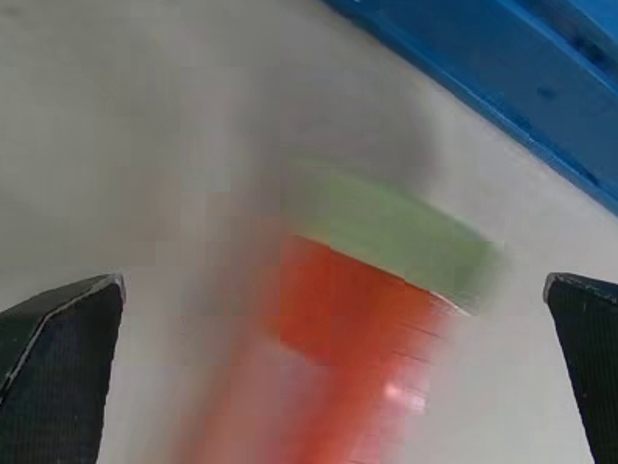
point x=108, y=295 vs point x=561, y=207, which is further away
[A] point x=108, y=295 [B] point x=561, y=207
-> B
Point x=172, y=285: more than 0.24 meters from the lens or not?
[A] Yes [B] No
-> B
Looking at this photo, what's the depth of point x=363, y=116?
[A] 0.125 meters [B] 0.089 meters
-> A
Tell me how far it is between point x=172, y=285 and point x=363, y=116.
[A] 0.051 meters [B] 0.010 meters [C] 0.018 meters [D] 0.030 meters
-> A
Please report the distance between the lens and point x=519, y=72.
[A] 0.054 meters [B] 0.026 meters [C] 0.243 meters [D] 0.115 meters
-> D
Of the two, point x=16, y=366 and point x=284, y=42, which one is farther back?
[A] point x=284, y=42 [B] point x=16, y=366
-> A
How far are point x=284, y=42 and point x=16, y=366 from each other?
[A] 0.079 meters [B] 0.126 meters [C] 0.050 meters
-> A
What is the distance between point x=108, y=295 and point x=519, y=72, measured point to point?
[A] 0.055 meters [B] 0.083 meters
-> B
